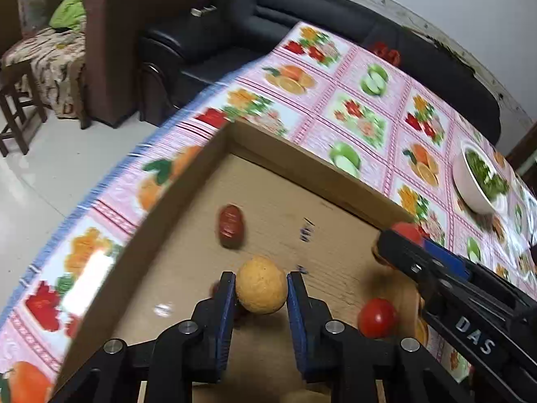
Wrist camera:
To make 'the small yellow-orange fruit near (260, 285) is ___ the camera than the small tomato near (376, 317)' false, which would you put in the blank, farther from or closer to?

farther from

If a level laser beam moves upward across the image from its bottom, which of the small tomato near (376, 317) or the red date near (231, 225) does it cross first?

the small tomato

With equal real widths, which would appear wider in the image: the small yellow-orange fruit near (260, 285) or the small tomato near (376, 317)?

the small yellow-orange fruit

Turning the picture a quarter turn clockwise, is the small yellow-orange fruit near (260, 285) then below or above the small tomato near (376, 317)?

above

